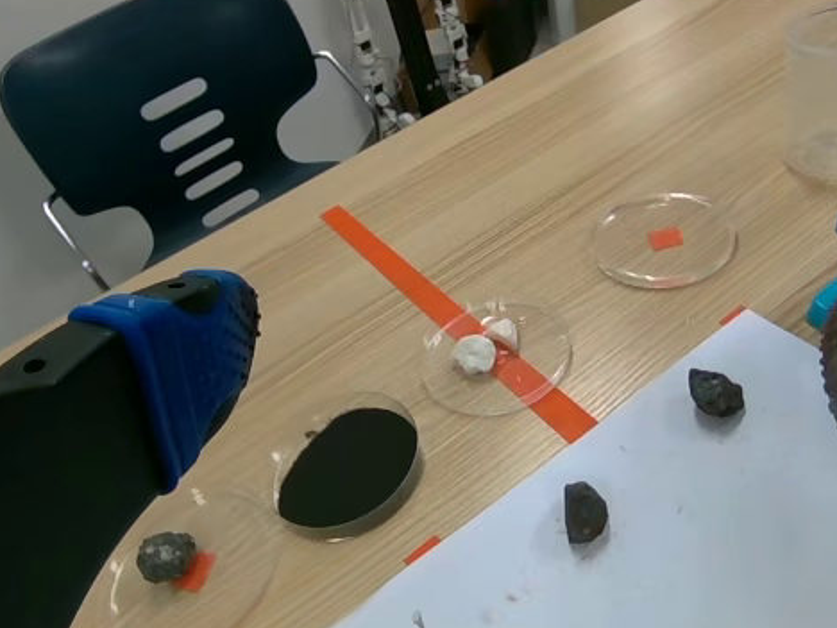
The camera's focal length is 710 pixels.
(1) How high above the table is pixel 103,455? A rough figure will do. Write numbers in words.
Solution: twenty-five centimetres
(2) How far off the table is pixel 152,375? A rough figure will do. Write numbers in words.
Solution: twenty-five centimetres
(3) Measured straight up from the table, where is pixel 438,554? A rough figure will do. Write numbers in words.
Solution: zero centimetres
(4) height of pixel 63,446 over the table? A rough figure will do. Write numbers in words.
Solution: twenty-six centimetres
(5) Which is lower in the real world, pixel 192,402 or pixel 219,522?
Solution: pixel 219,522
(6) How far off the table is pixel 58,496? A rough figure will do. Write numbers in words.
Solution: twenty-five centimetres
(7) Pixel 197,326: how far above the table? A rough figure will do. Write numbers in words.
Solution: twenty-five centimetres
